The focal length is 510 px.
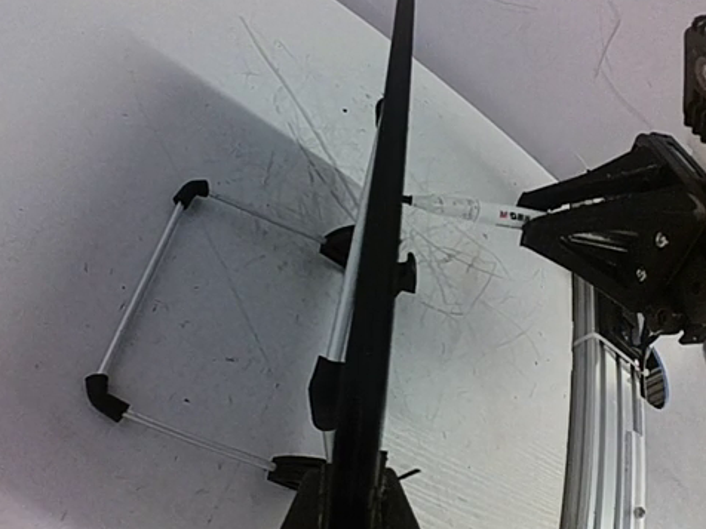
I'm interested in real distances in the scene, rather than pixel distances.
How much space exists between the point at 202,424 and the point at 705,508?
578mm

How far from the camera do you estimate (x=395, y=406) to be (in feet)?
1.037

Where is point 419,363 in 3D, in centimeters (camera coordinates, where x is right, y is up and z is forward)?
(4.6, -6.9, 34.6)

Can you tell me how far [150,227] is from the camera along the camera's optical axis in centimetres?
28.4

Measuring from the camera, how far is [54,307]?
0.748ft

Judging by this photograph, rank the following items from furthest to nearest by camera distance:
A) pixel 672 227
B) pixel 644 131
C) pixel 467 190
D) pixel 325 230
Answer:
pixel 644 131, pixel 467 190, pixel 325 230, pixel 672 227

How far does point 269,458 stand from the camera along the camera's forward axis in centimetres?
25.4

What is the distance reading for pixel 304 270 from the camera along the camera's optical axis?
0.333m

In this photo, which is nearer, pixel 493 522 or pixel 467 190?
pixel 493 522

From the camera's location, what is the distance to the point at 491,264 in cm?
45.4

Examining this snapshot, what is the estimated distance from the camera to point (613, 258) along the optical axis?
220 millimetres

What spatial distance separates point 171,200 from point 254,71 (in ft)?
0.560

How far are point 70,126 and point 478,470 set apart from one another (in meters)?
0.357

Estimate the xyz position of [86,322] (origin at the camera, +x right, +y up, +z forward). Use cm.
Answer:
(-13.7, -3.1, 23.5)

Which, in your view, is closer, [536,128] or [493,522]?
[493,522]

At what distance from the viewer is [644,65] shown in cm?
52.6

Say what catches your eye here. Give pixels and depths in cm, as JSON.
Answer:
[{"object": "aluminium rail", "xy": [604, 476], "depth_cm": 37.2}]

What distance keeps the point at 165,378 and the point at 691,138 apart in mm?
284
